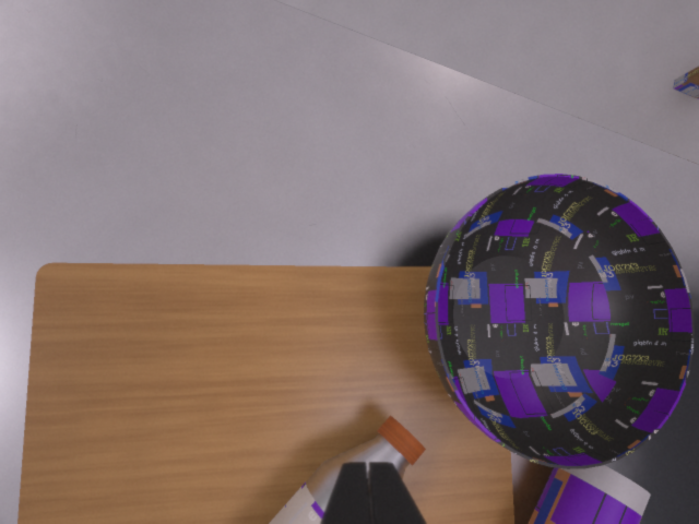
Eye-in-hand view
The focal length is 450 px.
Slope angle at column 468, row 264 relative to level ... 35°
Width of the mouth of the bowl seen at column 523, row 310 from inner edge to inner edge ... 173 mm
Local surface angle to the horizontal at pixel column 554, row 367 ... 35°
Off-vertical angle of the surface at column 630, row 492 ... 86°
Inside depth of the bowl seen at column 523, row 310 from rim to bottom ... 69 mm
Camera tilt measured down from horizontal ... 76°
